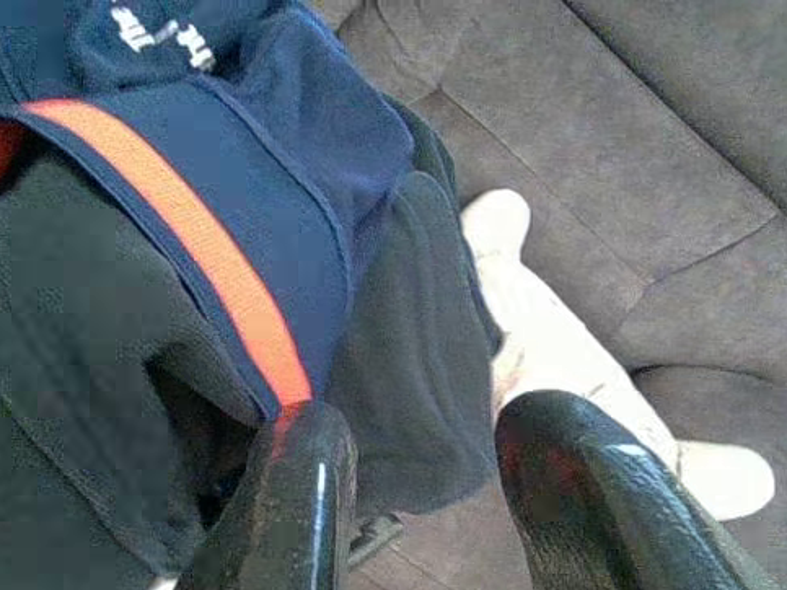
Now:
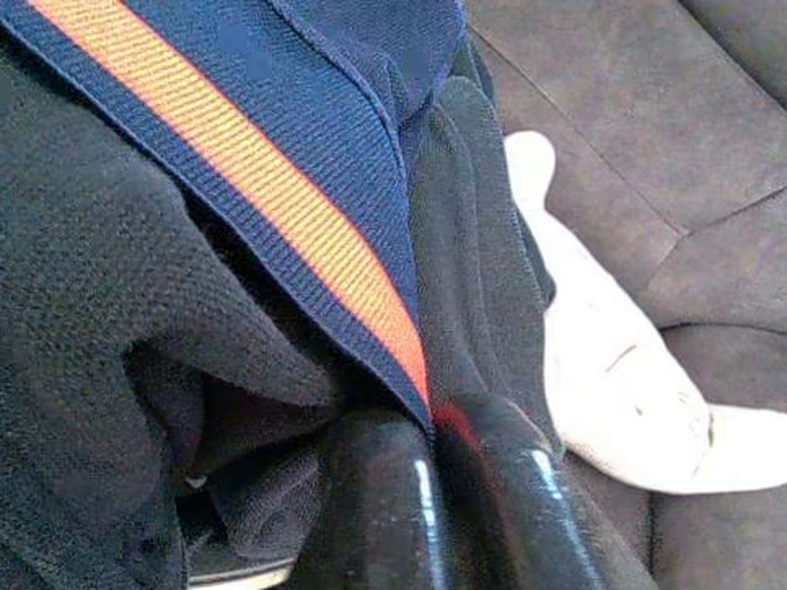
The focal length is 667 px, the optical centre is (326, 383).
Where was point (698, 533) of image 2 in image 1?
hidden
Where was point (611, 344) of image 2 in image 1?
[581, 384]
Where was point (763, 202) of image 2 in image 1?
[721, 253]
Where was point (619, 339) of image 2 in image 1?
[590, 379]
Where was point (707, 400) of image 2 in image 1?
[675, 436]
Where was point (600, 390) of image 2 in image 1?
hidden
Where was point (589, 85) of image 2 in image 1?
[557, 148]
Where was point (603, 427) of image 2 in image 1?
hidden
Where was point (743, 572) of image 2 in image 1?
out of view
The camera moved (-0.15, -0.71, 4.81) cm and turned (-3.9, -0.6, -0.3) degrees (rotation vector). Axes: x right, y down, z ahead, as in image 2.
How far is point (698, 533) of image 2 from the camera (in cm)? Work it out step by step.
In image 1: hidden, so can't triangulate
Estimated depth ~ 69.7 cm
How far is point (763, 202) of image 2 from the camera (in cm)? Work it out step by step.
In image 1: (721, 253)
Lens distortion: small
Corrected for the turn = (721, 253) rotated by (3.9, 0.6, 0.3) degrees = (738, 206)
Parallax in x = 738 - 763 = -25 px
Pixels from centre = 738 - 326 = 412 px
Depth = (focal length * move right - pixels from centre * move ahead) / parallax = (667 * (-0.15) - 412 * 4.81) / (-25) = (-100.05 - 1981.72) / (-25) = -2081.77 / (-25) = 83.3 cm
